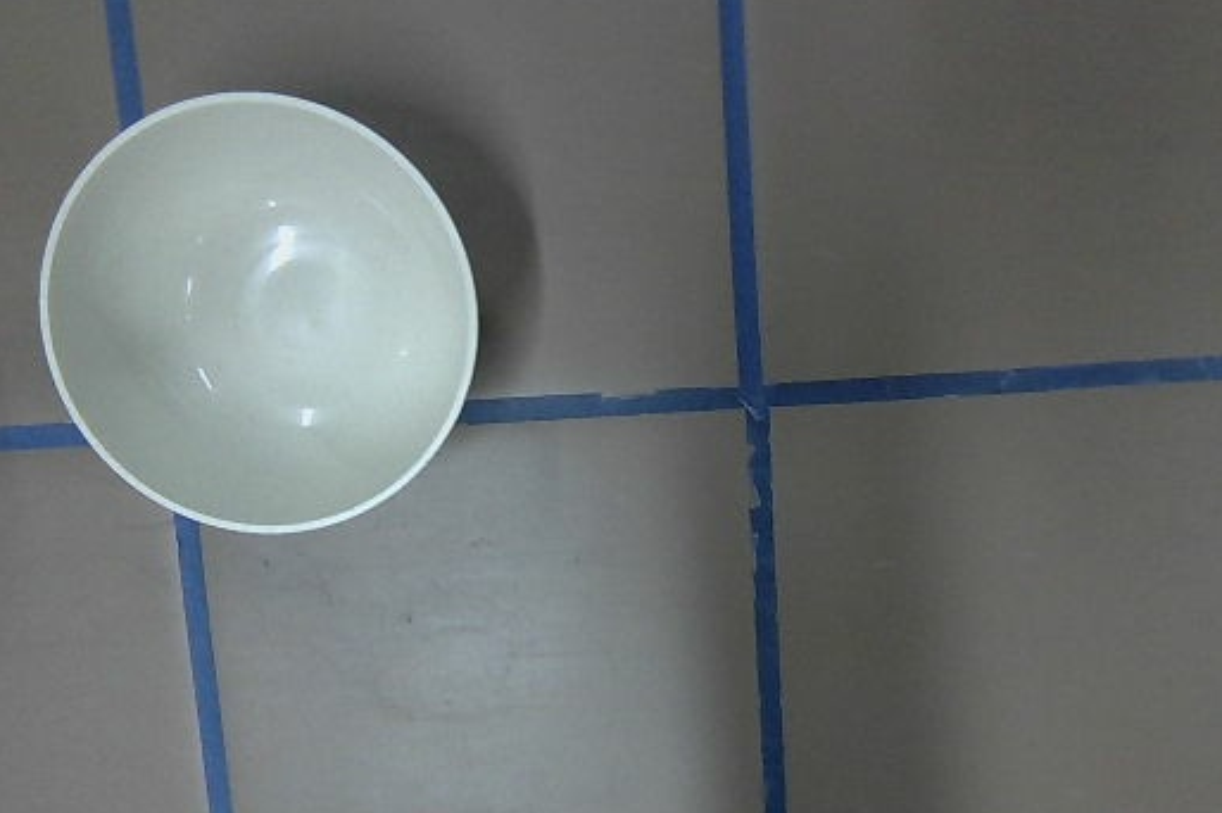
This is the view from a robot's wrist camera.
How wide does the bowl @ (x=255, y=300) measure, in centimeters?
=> 15 cm
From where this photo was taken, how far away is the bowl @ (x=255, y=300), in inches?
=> 18 in
